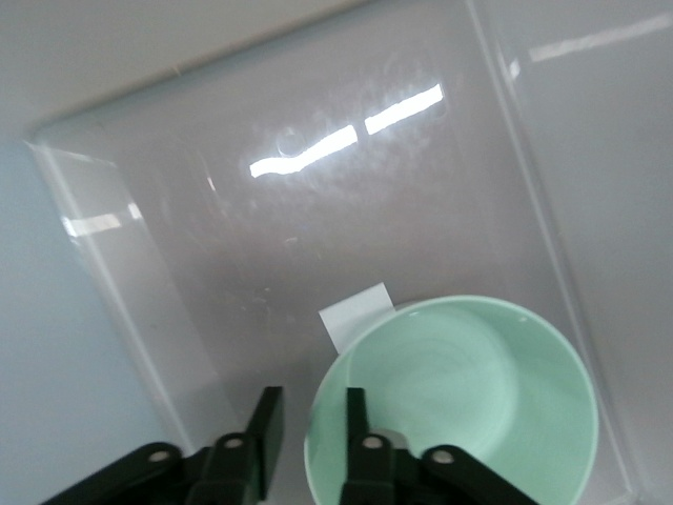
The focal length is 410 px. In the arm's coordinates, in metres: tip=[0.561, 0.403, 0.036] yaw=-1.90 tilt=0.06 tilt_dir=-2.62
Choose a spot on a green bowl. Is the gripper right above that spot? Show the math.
Green bowl: pixel (473, 374)
Where the gripper would land: (314, 401)
Gap right in the image: about 0.081 m
Gap up in the image: about -0.005 m (as if seen from straight overhead; perspective puts the point's pixel above the landing spot)
Image right, in the arm's axes = (cos(yaw), sin(yaw)) = (cos(-1.90), sin(-1.90)) = (-0.323, -0.946)
Image up, in the arm's axes = (-sin(yaw), cos(yaw)) = (0.946, -0.323)
Move = gap right * image right + gap up * image up = 0.081 * (-0.323, -0.946) + (-0.005) * (0.946, -0.323) = (-0.031, -0.075) m
Target = tip + move = (0.561, 0.403) + (-0.031, -0.075) = (0.530, 0.328) m
Length of the move = sqrt((-0.031)^2 + (-0.075)^2) = 0.081 m
Lined up (within 0.02 m)? 0.081 >= 0.02, so no
